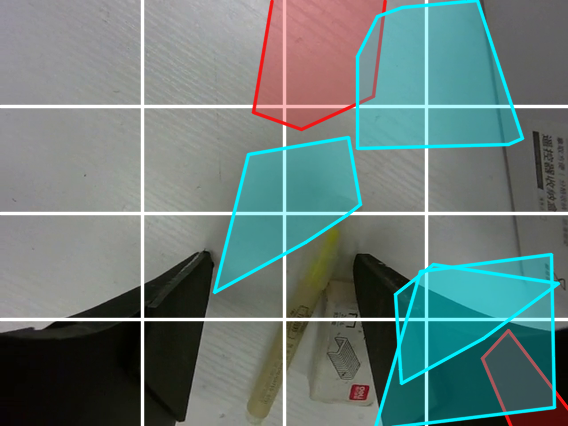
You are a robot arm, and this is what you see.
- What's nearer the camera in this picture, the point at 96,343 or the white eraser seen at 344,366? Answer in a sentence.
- I'd say the point at 96,343.
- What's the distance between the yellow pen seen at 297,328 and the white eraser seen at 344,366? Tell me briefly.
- Around 2.5 cm, point to point.
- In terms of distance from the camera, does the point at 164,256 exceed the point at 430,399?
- Yes.
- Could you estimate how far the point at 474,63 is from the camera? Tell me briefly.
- Approximately 12.7 cm.
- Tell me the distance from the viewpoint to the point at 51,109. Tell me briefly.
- 13.0 cm, roughly.
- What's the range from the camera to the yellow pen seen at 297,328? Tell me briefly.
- Around 15.8 cm.
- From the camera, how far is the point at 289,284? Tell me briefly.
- Depth: 15.4 cm.
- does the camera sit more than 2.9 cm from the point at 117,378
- Yes.
